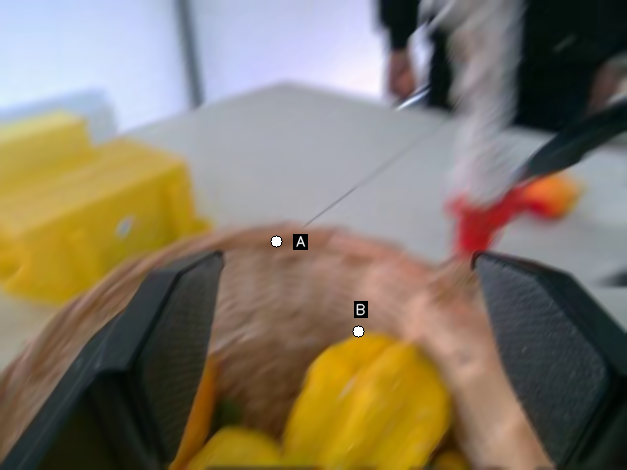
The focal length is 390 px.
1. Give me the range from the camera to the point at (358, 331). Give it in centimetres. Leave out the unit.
22
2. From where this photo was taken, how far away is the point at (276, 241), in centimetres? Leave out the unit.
21
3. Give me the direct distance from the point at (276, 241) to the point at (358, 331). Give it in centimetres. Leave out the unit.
7
